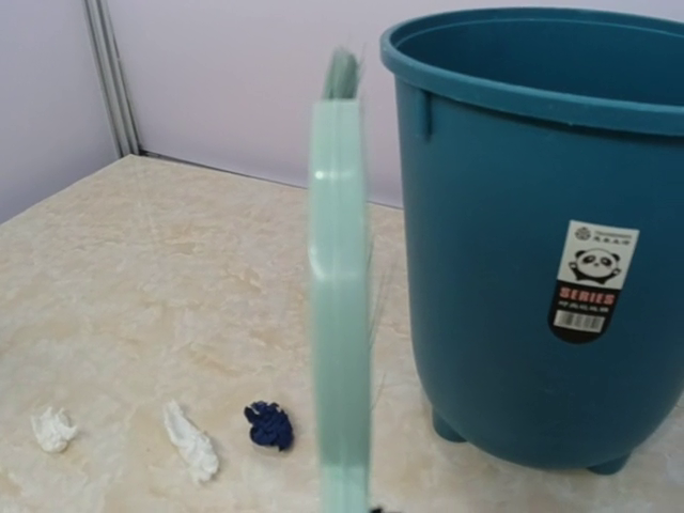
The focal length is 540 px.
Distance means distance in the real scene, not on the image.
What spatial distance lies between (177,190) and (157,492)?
20.06 inches

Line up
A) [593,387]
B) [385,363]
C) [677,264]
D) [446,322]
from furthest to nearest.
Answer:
[385,363], [446,322], [593,387], [677,264]

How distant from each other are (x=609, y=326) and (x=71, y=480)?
0.384m

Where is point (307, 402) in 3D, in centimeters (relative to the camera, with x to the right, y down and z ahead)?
(-2.4, 11.8, 43.3)

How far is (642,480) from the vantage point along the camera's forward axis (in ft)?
1.119

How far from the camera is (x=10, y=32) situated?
722 millimetres

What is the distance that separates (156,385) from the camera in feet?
1.498

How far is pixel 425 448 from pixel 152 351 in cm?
26.8

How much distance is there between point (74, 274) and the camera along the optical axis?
0.615 metres

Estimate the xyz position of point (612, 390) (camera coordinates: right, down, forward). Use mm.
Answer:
(150, 72, 272)

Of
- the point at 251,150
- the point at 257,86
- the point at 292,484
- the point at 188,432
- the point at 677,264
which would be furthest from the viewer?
the point at 251,150

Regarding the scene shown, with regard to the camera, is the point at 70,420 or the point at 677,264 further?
the point at 70,420

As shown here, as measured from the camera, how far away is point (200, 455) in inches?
15.43

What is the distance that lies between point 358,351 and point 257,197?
2.223 ft

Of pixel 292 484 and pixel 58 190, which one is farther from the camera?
pixel 58 190

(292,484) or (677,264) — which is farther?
(292,484)

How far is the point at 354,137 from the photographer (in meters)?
0.101

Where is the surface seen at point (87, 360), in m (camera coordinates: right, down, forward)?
(-0.237, 0.099, 0.487)

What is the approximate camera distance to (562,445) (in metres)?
0.308

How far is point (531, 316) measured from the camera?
0.852 feet

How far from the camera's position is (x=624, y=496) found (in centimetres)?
33.3

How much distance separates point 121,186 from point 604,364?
2.460 ft

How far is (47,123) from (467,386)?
0.808 m
